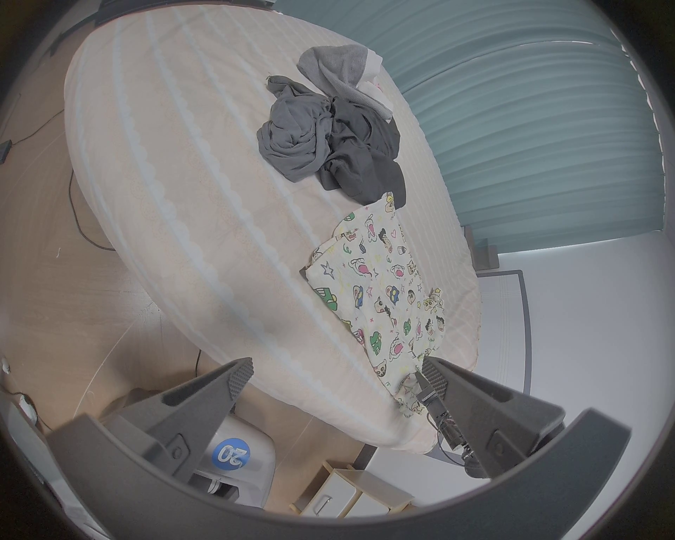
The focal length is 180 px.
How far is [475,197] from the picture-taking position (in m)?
1.306

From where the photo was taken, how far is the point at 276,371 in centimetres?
23.3

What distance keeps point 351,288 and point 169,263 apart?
9.88 inches

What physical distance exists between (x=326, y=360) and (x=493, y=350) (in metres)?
1.253

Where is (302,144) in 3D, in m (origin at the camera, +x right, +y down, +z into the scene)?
(-0.051, -0.190, 0.239)

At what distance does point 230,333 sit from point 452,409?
23.2cm

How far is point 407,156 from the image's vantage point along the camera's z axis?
25.40 inches

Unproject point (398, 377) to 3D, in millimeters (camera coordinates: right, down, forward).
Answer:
(155, 268, 404)

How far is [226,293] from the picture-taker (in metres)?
0.196

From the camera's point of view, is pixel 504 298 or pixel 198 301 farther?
pixel 504 298

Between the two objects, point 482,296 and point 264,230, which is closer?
point 264,230

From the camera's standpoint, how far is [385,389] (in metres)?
0.382

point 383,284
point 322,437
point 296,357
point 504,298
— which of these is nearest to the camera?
point 296,357

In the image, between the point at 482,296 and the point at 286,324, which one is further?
the point at 482,296

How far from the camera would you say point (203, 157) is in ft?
0.581

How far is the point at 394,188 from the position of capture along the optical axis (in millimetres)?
415

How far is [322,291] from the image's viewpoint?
0.871ft

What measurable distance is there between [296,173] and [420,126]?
1541mm

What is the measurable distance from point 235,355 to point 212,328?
5.0cm

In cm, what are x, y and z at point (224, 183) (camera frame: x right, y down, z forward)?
(-14.4, -11.2, 19.8)

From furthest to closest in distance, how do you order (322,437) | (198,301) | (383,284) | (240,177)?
(322,437)
(383,284)
(240,177)
(198,301)

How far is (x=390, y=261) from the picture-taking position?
0.436m

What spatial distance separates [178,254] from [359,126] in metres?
0.369
